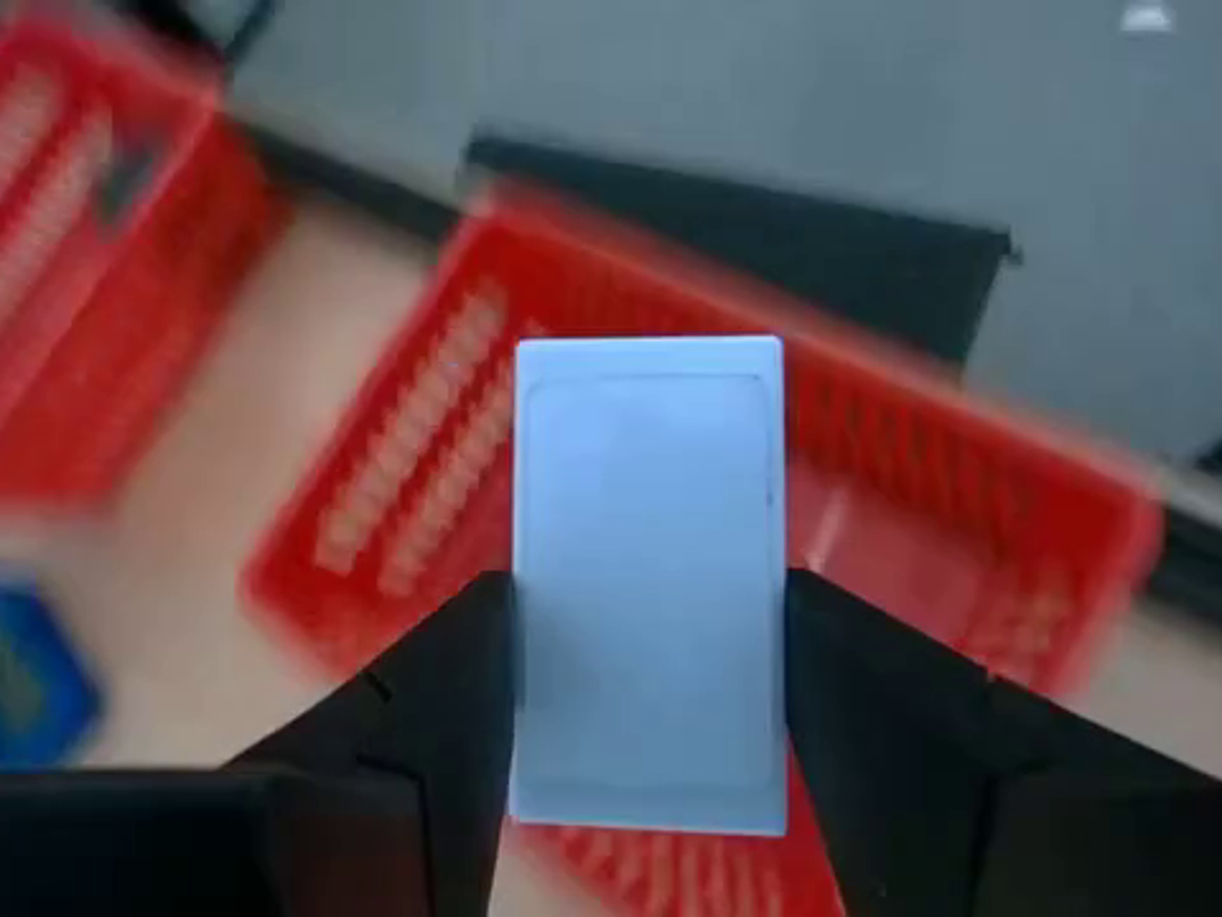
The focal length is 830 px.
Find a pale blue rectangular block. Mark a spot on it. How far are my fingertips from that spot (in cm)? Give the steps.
Where the fingertips would meet: pixel (645, 601), depth ≈ 10.9 cm
Pale blue rectangular block: pixel (653, 574), depth ≈ 10.3 cm
Ahead = object depth − fingertip depth = 10.3 − 10.9 = -0.6 cm
Right of the fingertips ≈ 0.0 cm
Down from the fingertips ≈ -0.4 cm
Total distance = √(ahead² + right² + down²) = √((-0.6)² + 0.0² + (-0.4)²) = 0.7 cm
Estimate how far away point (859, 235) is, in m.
0.219
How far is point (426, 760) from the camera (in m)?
0.062
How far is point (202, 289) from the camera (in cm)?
27.1
